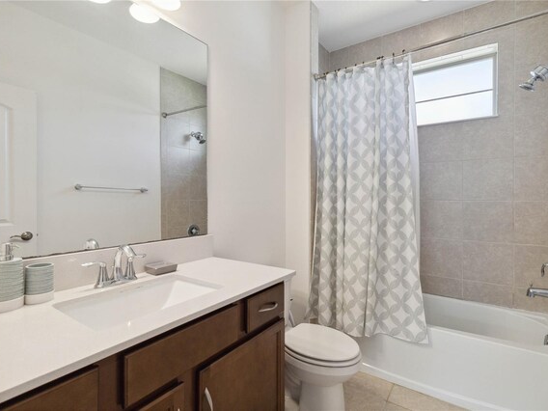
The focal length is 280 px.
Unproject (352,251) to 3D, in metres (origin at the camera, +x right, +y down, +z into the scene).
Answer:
(0.53, 0.31, 1.86)

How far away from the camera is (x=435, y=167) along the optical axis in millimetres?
2293

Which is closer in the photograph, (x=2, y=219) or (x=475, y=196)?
(x=2, y=219)

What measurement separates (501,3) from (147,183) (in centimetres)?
275

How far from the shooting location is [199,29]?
4.88ft

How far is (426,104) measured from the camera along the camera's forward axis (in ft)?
7.86

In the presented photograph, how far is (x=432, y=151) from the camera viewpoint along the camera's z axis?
2.31 m

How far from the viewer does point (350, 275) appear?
187 cm

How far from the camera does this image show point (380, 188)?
6.02 feet

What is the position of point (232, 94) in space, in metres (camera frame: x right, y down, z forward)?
(-0.24, -0.67, 1.69)

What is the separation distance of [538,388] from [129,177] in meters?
2.27

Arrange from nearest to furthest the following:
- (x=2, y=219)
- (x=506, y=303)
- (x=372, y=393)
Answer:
(x=2, y=219) < (x=372, y=393) < (x=506, y=303)

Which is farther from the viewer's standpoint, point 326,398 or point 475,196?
point 475,196

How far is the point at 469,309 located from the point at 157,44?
267 cm

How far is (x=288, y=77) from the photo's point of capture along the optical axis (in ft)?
7.08

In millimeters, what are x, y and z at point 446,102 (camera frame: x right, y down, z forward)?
(1438, -856, 2316)

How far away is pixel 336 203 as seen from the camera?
202cm

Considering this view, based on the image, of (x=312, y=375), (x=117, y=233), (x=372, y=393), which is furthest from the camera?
(x=372, y=393)

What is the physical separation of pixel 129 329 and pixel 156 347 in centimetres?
8

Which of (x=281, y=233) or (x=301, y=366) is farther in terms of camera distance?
(x=281, y=233)

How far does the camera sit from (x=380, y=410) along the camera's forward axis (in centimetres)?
158

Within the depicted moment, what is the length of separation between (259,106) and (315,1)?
37.7 inches

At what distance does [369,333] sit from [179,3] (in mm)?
2164
